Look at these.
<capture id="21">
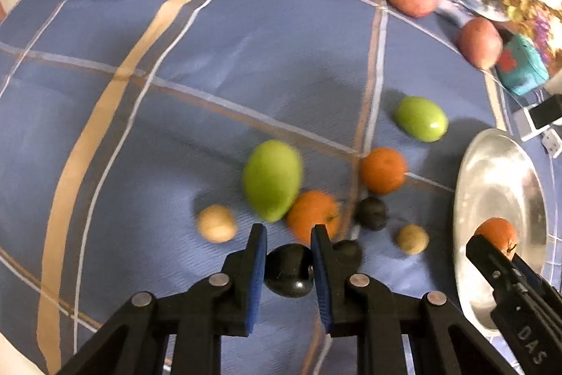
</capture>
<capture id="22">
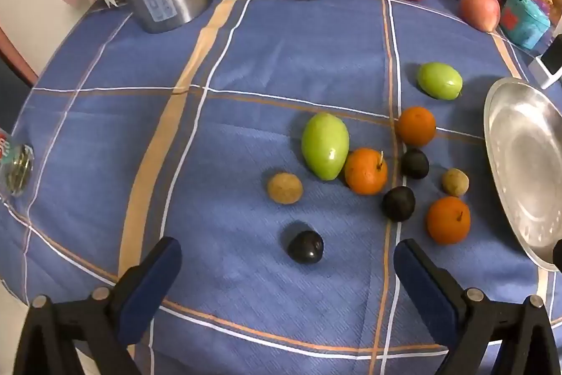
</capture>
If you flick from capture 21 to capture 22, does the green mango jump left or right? right
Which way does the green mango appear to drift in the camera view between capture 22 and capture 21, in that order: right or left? left
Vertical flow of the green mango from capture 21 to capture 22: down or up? up
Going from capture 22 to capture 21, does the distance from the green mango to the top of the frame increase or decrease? increase
